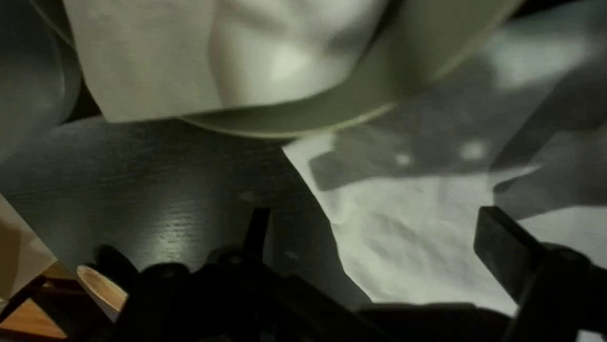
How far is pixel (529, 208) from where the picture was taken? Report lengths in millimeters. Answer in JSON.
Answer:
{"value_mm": 162}
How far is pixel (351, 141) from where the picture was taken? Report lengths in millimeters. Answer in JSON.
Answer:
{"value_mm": 169}
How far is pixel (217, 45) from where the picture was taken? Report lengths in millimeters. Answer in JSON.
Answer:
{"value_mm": 116}
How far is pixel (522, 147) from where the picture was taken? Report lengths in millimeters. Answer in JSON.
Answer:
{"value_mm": 150}
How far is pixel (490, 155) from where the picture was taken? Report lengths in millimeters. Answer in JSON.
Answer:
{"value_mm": 156}
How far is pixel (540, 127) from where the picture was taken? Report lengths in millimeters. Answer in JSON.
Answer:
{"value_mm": 148}
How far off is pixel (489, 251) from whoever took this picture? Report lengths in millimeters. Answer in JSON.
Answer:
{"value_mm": 150}
